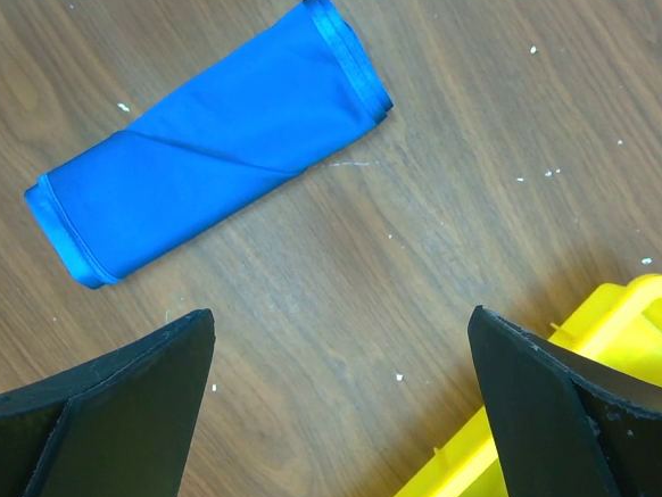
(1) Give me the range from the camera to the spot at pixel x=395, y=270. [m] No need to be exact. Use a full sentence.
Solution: In this image, the depth of the spot at pixel x=395, y=270 is roughly 0.32 m.
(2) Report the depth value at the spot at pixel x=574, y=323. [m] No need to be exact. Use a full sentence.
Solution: The distance between the lens and the spot at pixel x=574, y=323 is 0.29 m.
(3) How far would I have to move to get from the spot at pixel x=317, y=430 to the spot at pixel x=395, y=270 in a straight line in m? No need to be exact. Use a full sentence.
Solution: The actual distance between the spot at pixel x=317, y=430 and the spot at pixel x=395, y=270 is close to 0.14 m.
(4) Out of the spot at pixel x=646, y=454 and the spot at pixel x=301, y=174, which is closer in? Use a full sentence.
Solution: For the spot at pixel x=646, y=454 versus the spot at pixel x=301, y=174, closer to the camera is the spot at pixel x=646, y=454.
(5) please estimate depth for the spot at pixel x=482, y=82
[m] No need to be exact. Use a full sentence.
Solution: Measured from the camera, the spot at pixel x=482, y=82 is 0.30 m away.
